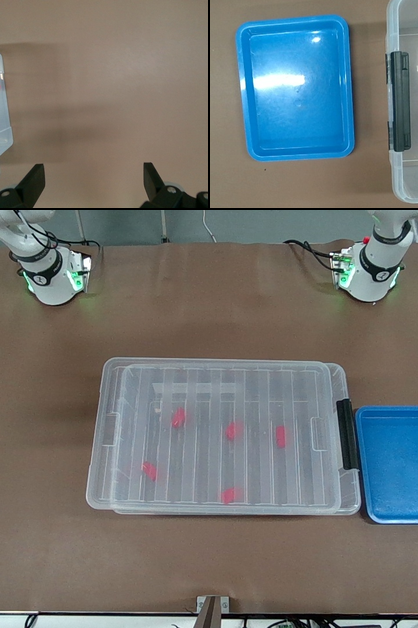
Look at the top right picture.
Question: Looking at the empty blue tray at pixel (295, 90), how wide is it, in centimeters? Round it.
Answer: Around 26 cm, I'd say.

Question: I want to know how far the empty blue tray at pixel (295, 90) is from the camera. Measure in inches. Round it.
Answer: It's roughly 25 in from the lens.

